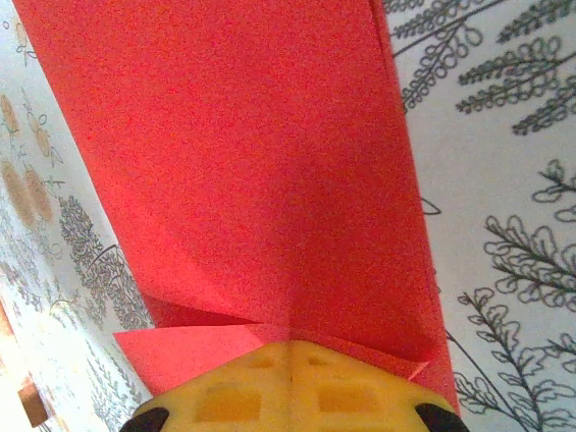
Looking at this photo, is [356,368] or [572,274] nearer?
[572,274]

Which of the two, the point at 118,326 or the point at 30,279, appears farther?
the point at 30,279

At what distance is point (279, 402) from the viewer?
6.5 centimetres

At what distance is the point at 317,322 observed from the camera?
0.08m

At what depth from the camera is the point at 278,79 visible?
0.225 feet

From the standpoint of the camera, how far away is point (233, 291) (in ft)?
0.33

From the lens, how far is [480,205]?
5.4 centimetres

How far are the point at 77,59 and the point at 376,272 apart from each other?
10.7cm

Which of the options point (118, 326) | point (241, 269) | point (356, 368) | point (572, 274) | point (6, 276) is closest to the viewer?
point (572, 274)

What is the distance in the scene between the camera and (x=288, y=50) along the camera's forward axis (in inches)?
2.57

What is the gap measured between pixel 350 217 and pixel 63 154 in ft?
0.43

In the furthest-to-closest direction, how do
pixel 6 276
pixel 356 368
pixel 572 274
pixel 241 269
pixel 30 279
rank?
pixel 6 276, pixel 30 279, pixel 241 269, pixel 356 368, pixel 572 274

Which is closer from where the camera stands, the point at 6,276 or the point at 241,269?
the point at 241,269

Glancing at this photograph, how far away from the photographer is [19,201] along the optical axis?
0.23 meters

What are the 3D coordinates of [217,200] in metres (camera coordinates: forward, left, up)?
(0.093, 0.016, 0.004)

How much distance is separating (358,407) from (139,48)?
0.299 feet

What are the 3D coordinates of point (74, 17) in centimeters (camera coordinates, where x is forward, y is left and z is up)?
(10.9, 6.0, 5.6)

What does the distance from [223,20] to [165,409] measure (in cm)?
6.8

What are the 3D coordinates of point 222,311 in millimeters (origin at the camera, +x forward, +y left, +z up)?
(109, 18, -26)

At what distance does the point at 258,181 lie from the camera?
0.08 metres

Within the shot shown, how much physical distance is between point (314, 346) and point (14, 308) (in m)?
0.40

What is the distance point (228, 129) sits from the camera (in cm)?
8.2
